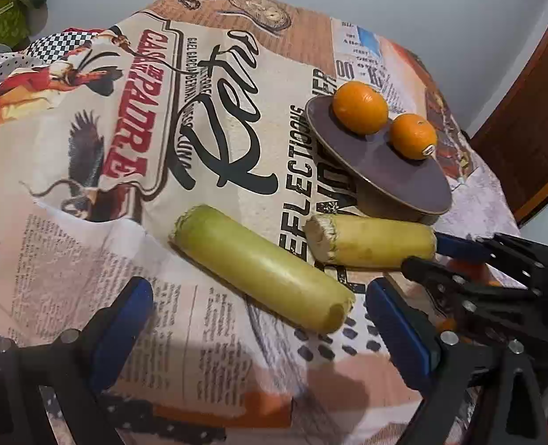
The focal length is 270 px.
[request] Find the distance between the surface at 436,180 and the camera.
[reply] I'd estimate 284 mm.
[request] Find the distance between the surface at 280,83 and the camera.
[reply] I'd estimate 311 mm.
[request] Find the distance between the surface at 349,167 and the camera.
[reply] I'd estimate 210 mm.
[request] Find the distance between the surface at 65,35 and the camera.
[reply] I'd estimate 417 mm.
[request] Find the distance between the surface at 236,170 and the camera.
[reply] I'd estimate 211 mm.
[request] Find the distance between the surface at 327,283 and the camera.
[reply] I'd estimate 149 mm.
